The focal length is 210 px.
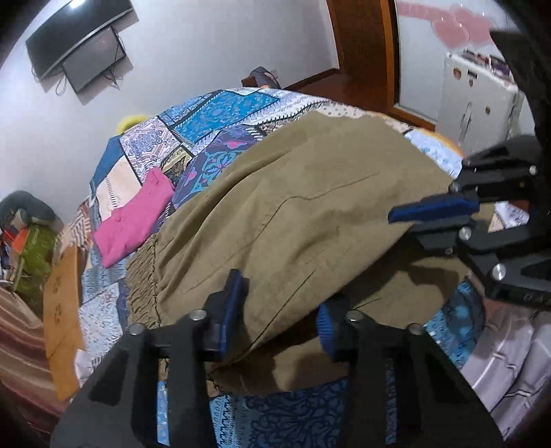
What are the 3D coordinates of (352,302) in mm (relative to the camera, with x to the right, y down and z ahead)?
(48, 51, 122)

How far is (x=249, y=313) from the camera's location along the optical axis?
0.330ft

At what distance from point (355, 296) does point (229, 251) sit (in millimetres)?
88

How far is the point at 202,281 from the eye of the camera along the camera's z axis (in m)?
0.130

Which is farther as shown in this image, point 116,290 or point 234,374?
point 116,290

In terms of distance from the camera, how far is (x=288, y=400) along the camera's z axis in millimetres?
97

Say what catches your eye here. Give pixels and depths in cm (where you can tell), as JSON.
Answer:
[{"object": "white cabinet", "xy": [479, 103]}, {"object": "folded pink garment", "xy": [134, 217], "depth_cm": 41.4}, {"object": "wall TV", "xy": [77, 30]}, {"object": "patchwork bedspread", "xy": [220, 114], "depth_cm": 51.4}]

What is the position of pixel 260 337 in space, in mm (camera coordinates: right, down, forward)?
(-8, 56, 93)

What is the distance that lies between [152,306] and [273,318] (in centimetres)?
10.1

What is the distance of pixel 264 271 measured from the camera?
0.382 feet

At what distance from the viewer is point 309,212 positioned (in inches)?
5.45

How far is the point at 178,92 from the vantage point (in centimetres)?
119.0

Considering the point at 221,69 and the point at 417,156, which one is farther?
the point at 221,69

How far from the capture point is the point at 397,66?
0.892 meters

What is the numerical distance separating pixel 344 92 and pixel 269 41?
815mm

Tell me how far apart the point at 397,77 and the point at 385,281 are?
57.34 inches

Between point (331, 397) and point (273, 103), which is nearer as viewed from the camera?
point (331, 397)

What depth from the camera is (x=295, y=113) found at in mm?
408
